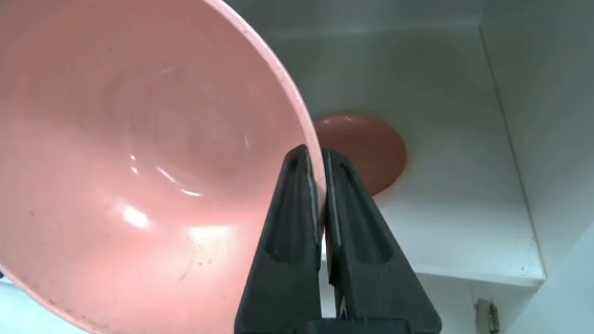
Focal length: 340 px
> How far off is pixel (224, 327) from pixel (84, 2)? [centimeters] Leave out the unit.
14
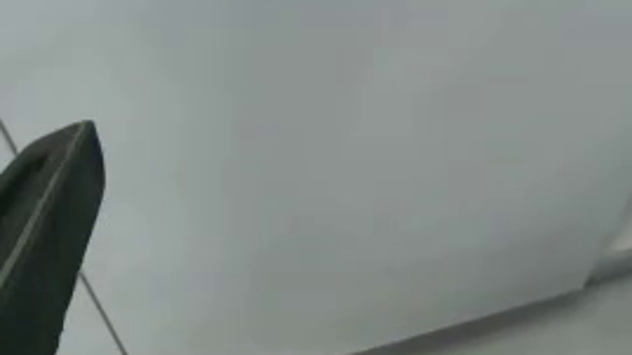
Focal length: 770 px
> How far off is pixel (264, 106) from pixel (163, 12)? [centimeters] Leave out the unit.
8
